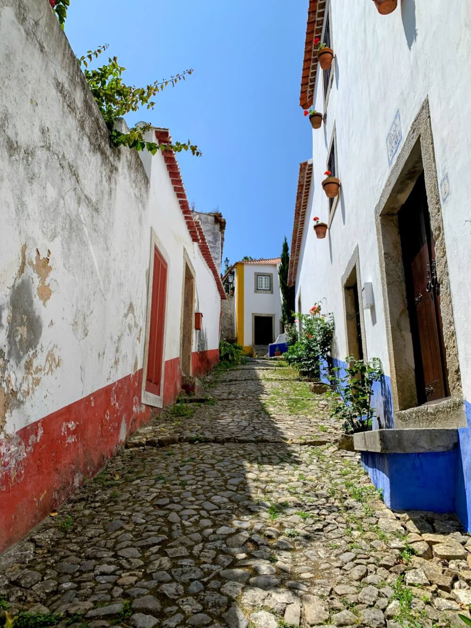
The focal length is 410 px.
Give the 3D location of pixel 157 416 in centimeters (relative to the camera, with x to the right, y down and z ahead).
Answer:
(-112, 145, 587)

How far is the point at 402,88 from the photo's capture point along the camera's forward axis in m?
3.05

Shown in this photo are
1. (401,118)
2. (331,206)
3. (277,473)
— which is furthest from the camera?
(331,206)

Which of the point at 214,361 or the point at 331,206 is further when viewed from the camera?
the point at 214,361

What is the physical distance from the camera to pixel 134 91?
4223 millimetres

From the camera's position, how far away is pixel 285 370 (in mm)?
11977

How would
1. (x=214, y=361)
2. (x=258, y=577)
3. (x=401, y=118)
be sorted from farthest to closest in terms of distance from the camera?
(x=214, y=361) > (x=401, y=118) > (x=258, y=577)

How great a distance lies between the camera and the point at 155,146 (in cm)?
429

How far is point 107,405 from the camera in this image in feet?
12.9

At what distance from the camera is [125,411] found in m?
4.52

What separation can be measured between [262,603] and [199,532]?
2.64 ft

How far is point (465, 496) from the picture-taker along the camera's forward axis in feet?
7.41

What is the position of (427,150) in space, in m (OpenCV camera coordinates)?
(1.20, -1.02, 2.58)

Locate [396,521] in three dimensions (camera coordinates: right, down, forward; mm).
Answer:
(1033, 1334, 2648)

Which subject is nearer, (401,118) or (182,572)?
(182,572)

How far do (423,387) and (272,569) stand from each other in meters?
1.87

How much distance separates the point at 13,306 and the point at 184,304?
6.96m

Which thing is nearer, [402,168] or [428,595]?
[428,595]

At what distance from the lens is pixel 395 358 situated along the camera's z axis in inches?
135

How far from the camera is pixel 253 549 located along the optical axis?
7.94 feet

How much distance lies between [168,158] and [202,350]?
5.58m

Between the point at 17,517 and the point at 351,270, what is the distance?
14.8 ft

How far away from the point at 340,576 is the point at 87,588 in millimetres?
1281
